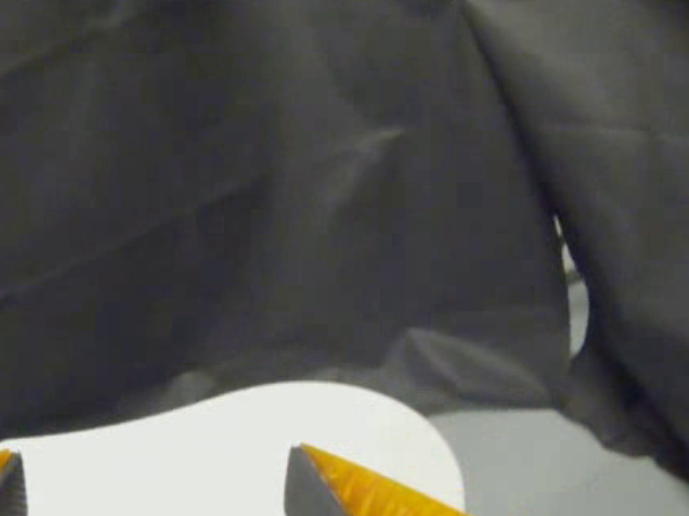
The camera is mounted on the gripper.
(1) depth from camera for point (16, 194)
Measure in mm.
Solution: 765 millimetres
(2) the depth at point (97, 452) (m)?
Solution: 0.46 metres
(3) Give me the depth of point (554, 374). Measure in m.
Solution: 1.16 metres
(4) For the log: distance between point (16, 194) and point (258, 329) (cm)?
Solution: 57 centimetres
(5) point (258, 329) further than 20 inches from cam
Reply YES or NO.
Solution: YES
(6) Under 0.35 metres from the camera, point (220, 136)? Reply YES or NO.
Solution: NO
